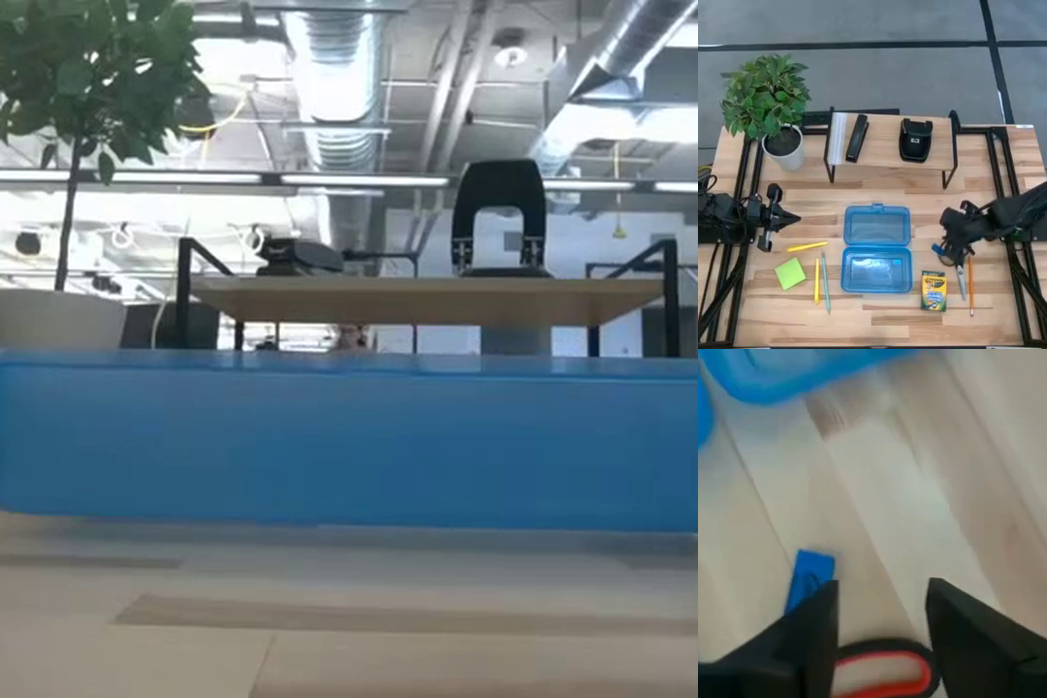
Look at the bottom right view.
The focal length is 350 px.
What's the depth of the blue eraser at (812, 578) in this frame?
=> Roughly 17.7 cm from the viewpoint.
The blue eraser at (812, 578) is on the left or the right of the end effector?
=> Left, that's it.
